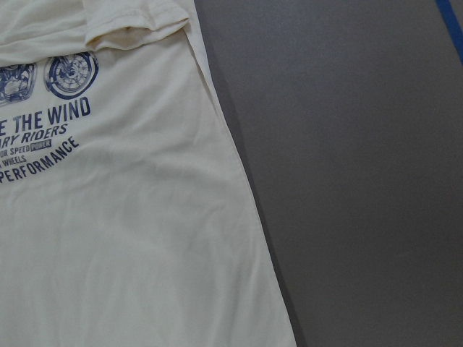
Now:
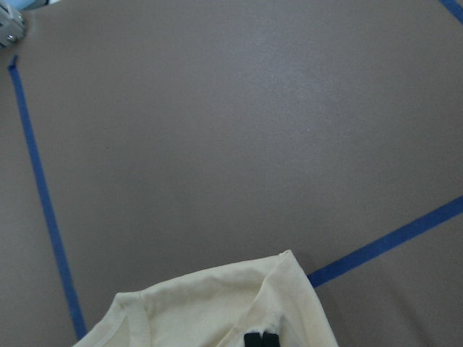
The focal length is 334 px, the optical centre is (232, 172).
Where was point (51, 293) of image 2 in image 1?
out of view
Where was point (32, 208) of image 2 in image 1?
out of view
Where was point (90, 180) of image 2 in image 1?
out of view
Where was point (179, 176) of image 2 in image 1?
out of view
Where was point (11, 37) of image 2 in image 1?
out of view
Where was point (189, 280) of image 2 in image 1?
out of view
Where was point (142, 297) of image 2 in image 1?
out of view
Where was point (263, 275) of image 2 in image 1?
out of view
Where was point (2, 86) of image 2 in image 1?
out of view
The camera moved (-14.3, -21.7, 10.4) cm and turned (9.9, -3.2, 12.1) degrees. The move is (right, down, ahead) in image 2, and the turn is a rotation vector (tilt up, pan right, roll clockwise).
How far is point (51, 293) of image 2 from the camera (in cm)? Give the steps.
Match in image 1: out of view, so can't triangulate
Depth ≈ 28.9 cm
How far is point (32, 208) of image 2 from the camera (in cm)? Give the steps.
Match in image 1: out of view, so can't triangulate
Depth ≈ 31.9 cm
